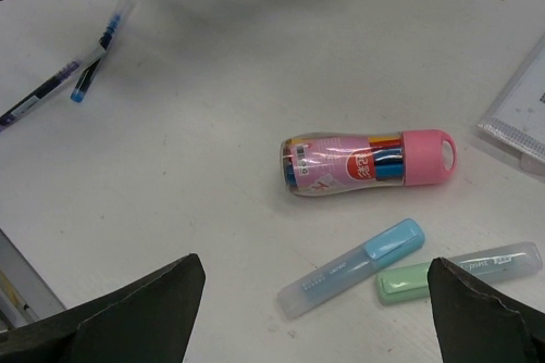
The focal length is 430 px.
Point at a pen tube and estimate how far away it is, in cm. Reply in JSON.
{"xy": [404, 238], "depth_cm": 31.5}
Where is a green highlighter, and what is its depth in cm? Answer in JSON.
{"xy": [399, 285], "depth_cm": 30.0}
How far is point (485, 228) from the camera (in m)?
0.32
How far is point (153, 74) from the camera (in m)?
0.44
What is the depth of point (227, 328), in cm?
31.9
